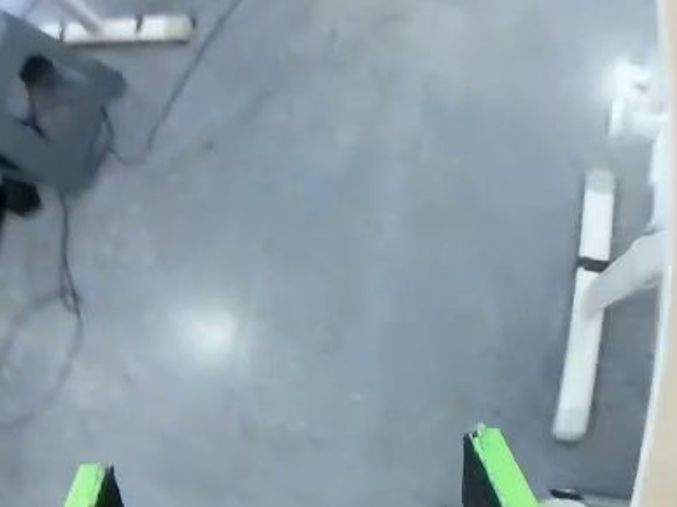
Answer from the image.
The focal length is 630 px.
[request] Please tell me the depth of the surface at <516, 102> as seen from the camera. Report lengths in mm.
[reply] 1250
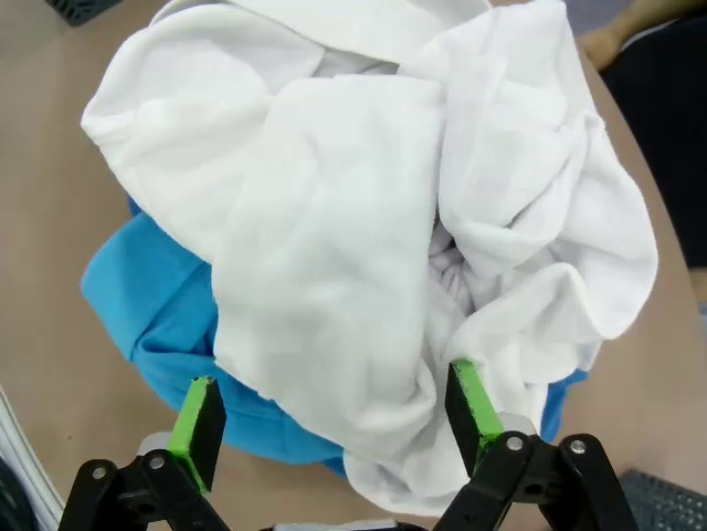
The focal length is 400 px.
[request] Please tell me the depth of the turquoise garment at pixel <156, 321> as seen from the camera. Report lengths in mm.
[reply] 162
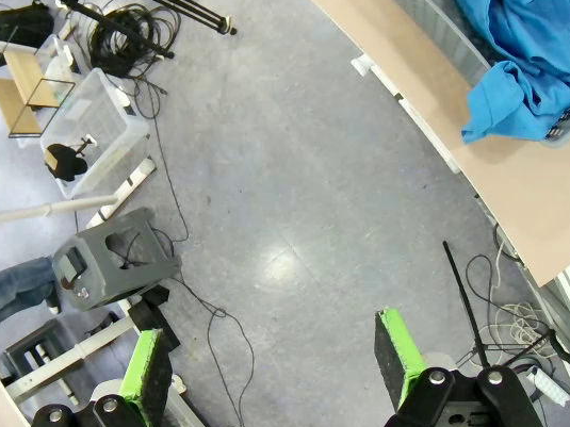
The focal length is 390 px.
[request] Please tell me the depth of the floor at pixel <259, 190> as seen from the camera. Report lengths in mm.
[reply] 1478
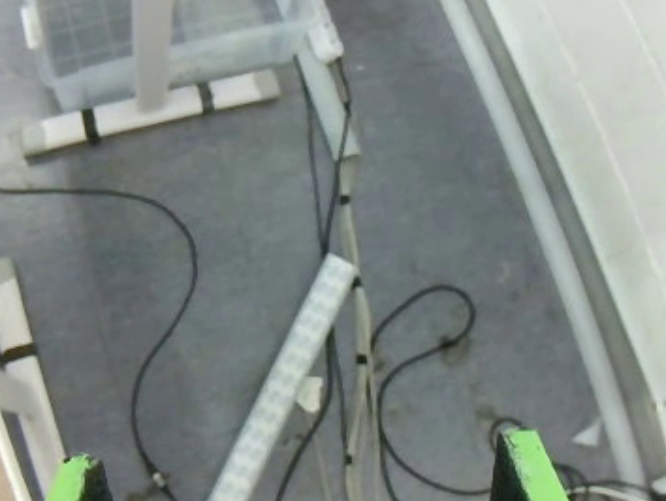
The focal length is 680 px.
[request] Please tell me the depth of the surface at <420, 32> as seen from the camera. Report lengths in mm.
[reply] 1449
